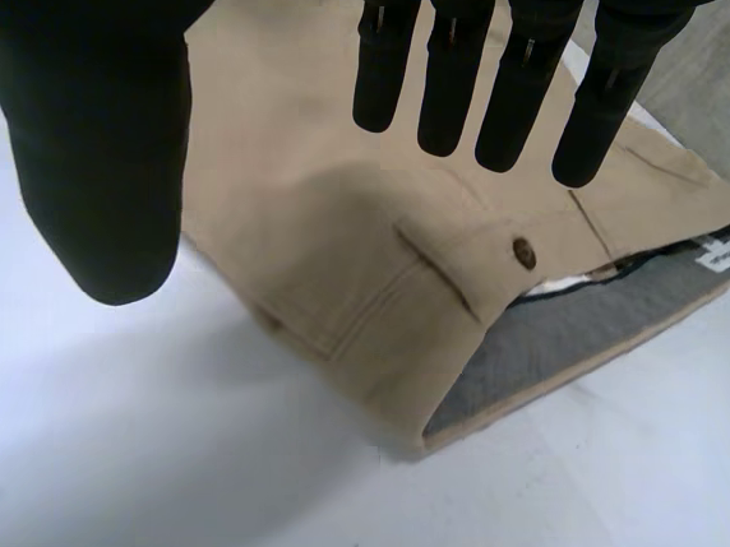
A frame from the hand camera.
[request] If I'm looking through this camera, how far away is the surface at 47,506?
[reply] About 14.7 cm.
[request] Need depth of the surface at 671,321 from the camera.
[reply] About 32.3 cm.
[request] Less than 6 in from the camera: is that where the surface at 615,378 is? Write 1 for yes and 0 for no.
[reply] 0
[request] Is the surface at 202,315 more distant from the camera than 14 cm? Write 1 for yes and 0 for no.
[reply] 1
